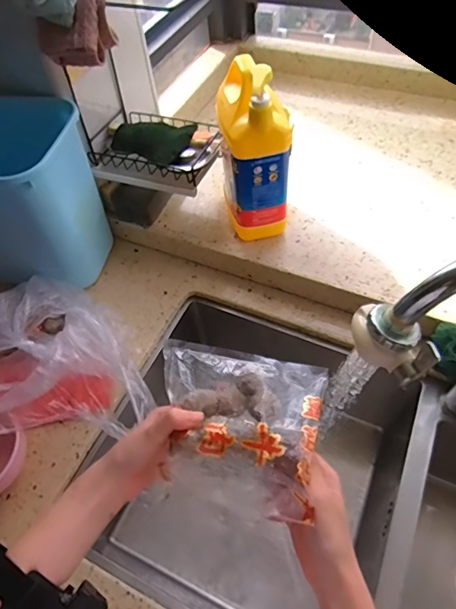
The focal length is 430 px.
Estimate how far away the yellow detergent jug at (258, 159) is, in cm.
66.4
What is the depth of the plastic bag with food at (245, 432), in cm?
39.0
